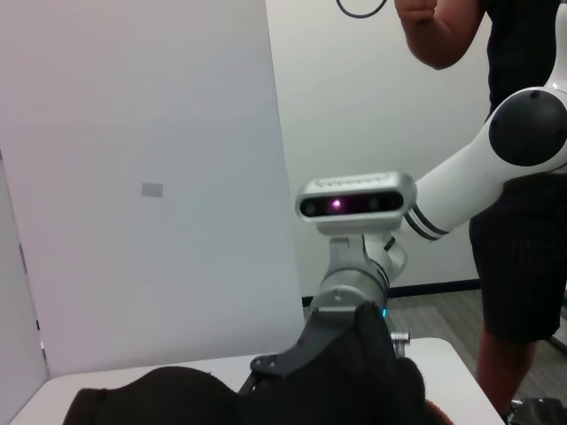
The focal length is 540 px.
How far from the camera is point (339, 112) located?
238.1 cm

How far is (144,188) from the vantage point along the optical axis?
780mm

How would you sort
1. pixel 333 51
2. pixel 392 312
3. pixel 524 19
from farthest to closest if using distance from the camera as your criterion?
pixel 392 312
pixel 333 51
pixel 524 19

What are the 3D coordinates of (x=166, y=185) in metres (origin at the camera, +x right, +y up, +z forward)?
(-0.161, 0.043, 0.782)

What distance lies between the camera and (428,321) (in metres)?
2.566

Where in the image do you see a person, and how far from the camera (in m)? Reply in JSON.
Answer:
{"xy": [523, 265], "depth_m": 1.155}

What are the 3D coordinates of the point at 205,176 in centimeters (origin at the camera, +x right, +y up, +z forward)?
(-10.5, 5.6, 78.4)

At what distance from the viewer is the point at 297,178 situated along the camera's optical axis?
8.078ft

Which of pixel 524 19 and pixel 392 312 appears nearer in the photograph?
pixel 524 19

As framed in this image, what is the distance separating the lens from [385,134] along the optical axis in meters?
2.415

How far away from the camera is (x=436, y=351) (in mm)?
745

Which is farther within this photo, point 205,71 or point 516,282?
point 516,282

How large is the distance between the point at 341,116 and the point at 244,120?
1672 mm

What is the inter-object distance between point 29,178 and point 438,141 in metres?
2.010

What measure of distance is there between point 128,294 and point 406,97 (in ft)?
6.133

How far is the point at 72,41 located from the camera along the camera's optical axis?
738mm

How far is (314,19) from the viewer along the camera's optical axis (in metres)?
2.269

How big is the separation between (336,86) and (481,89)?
25.24 inches
